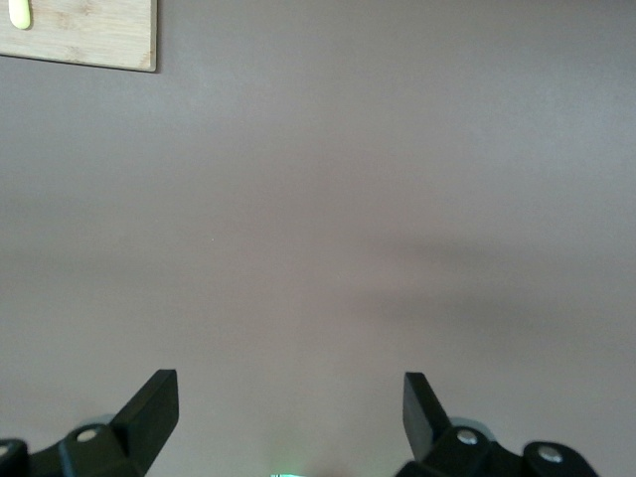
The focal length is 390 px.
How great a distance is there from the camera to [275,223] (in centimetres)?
55.6

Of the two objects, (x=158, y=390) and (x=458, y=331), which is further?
(x=458, y=331)

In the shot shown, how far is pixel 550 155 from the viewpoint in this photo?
0.527 m

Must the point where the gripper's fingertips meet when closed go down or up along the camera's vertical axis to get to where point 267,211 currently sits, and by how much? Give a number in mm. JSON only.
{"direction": "up", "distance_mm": 101}

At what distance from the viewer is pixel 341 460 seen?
65.6 centimetres

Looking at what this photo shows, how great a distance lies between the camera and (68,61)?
0.502 meters

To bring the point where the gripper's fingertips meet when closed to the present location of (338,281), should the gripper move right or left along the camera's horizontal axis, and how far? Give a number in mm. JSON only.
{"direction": "right", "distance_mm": 37}

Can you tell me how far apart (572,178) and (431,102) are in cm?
22.8

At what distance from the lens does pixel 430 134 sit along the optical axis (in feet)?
1.716

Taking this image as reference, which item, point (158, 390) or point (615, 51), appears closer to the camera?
point (158, 390)

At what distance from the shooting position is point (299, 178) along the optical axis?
54.0cm

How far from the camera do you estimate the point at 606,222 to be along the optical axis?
54.9 cm

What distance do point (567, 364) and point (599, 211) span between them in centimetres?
24.6

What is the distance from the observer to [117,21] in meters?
0.485

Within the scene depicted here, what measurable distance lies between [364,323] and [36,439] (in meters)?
0.595

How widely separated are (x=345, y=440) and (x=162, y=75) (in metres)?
0.628

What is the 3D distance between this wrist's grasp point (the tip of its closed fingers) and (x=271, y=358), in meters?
0.468

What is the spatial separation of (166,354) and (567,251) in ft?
2.075

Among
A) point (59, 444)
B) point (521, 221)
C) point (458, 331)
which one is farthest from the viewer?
point (458, 331)

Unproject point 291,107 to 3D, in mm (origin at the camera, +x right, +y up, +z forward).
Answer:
(-39, 178, 517)

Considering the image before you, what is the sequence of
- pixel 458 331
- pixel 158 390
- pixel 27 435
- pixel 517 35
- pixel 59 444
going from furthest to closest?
1. pixel 27 435
2. pixel 458 331
3. pixel 517 35
4. pixel 158 390
5. pixel 59 444

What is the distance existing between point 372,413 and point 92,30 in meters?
0.687

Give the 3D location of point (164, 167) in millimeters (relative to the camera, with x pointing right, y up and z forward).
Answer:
(-219, 102, 538)

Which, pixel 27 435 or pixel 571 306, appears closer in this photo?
pixel 571 306

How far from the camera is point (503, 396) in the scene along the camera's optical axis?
62.0cm

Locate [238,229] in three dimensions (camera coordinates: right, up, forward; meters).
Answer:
(-0.118, 0.016, 0.558)

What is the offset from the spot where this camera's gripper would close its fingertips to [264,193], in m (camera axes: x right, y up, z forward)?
(-0.068, 0.126, 0.381)
